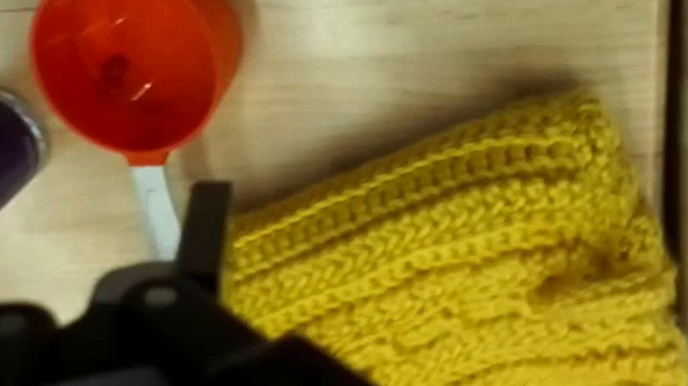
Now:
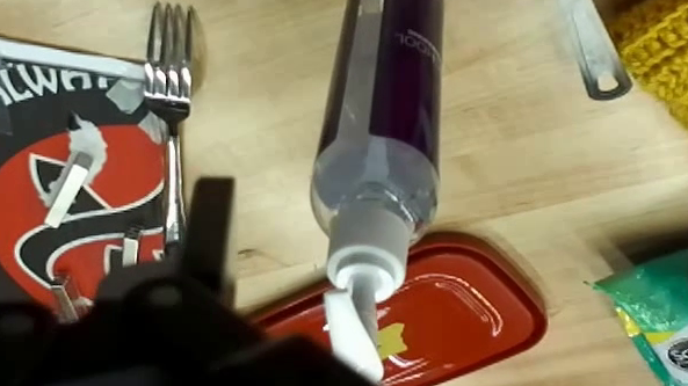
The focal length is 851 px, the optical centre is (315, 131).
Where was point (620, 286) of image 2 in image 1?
out of view
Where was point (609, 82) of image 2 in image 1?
hidden
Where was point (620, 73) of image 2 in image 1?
hidden
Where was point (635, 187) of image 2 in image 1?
out of view
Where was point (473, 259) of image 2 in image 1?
out of view
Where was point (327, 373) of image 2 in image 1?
on the gripper
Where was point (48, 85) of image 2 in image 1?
out of view
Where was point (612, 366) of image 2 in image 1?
out of view
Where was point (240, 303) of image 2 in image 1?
out of view
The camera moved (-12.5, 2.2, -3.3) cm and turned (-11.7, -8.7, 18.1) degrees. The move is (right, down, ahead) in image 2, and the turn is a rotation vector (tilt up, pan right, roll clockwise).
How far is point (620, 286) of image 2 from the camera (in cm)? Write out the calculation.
Same point in image 1: out of view, so can't triangulate
Depth by eye ≈ 48.7 cm
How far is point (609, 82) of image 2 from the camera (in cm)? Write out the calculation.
Same point in image 1: hidden, so can't triangulate
Depth by eye ≈ 40.6 cm
